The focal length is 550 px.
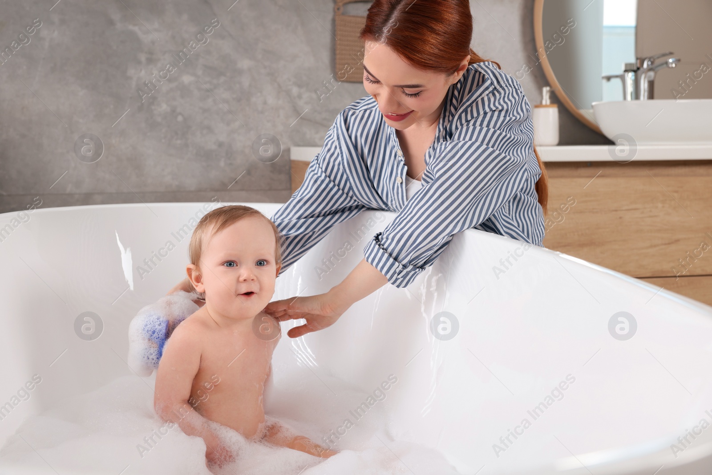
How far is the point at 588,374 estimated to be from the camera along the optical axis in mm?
606

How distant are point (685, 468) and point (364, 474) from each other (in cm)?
48

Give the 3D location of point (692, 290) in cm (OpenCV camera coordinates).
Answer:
(94, 15, 155)

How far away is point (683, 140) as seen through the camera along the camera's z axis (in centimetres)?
171

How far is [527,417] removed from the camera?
0.69 metres

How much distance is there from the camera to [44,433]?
87 cm

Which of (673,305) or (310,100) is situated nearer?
(673,305)

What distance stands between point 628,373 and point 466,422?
33 centimetres

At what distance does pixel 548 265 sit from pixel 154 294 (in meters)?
0.95

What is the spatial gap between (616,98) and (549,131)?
382mm

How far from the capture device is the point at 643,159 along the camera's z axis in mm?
1445

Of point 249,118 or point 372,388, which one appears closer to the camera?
point 372,388

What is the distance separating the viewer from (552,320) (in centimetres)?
69

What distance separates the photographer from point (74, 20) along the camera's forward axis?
169cm

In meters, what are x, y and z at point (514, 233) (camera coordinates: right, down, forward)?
(0.29, -0.01, 1.01)

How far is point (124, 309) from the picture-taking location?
127cm

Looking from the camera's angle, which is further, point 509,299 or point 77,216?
point 77,216

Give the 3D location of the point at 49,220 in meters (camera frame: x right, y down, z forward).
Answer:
(-0.68, -0.04, 1.23)

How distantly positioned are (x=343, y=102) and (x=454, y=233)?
3.90 ft

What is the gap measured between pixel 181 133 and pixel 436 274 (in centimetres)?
119

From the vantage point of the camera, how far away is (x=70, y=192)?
1.77 m

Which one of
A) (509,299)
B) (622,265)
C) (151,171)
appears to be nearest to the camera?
(509,299)

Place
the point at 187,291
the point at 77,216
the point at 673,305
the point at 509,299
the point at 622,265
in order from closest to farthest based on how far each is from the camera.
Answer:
1. the point at 673,305
2. the point at 509,299
3. the point at 187,291
4. the point at 77,216
5. the point at 622,265
